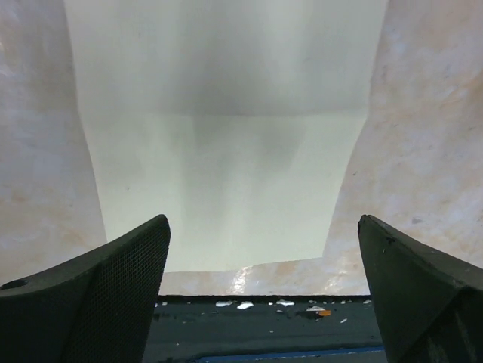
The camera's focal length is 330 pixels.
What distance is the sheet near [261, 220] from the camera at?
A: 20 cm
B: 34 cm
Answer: A
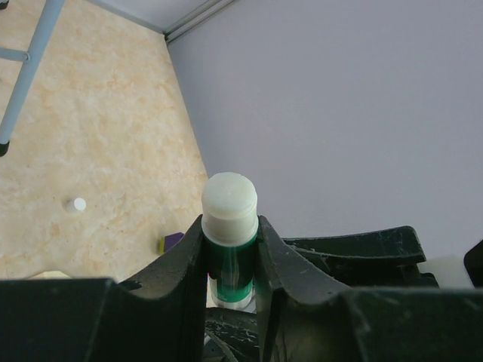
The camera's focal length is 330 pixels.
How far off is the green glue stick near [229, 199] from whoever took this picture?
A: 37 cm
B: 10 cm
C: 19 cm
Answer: B
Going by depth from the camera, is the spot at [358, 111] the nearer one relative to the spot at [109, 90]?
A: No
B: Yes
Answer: A
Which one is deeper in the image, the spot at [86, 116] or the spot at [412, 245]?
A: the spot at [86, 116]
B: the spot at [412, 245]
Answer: A
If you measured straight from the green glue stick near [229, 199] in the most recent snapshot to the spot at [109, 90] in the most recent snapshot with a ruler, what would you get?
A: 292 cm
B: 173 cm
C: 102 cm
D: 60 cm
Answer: D
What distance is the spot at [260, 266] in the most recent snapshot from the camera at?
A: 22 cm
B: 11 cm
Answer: B
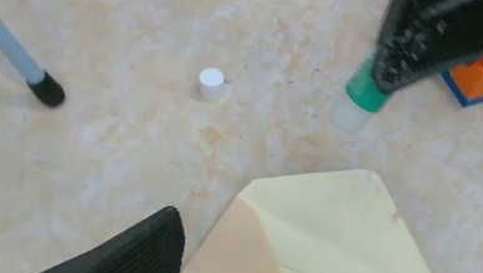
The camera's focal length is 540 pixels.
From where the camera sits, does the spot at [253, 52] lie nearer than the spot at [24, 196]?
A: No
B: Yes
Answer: A
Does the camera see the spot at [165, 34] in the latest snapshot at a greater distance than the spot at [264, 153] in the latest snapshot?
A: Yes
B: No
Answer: A
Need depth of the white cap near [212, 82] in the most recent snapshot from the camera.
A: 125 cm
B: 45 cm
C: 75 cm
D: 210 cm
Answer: B
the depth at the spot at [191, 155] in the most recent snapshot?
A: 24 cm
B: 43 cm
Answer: B
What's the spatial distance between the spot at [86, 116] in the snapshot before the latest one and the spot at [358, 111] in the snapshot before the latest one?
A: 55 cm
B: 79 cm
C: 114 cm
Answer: A
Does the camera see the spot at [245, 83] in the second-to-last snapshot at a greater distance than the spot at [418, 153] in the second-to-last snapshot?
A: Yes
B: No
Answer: A
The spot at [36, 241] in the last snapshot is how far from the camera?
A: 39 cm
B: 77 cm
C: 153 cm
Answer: A
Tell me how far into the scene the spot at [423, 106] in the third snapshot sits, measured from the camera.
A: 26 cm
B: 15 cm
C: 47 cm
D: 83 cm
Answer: C
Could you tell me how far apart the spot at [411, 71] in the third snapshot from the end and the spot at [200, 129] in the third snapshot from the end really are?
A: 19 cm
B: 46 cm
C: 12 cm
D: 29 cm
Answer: C
